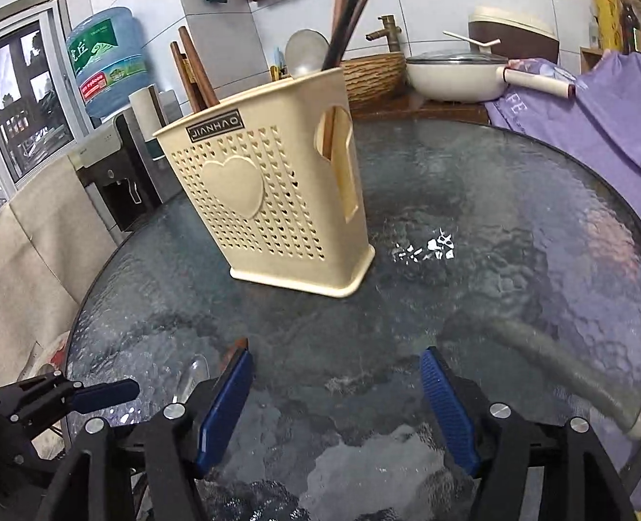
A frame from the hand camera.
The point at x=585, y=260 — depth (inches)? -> Roughly 7.1 inches
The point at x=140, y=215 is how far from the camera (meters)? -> Roughly 0.946 meters
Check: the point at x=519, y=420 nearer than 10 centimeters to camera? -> Yes
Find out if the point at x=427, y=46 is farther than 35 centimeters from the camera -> Yes
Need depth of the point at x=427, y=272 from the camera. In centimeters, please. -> Roughly 22.4 centimeters
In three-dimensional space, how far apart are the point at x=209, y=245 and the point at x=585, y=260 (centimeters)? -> Roughly 40.3 centimeters
